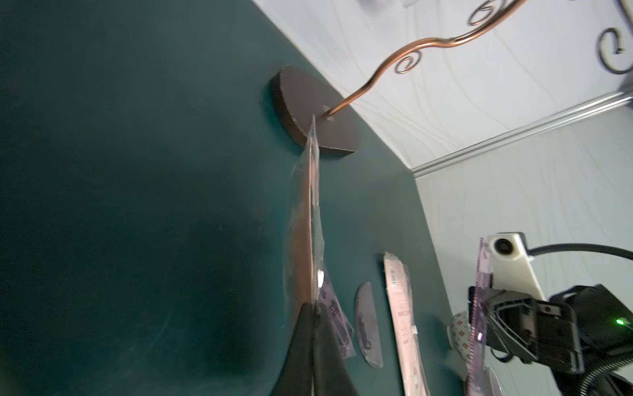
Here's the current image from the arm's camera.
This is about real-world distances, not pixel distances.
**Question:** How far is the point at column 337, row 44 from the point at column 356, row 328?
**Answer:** approx 42.4 cm

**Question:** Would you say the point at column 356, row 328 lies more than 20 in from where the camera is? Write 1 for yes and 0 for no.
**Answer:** 0

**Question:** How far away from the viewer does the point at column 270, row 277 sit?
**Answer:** 19.7 cm, roughly.

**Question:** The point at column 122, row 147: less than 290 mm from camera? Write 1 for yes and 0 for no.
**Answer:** 1

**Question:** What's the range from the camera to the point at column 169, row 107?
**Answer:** 17.1 cm or so.

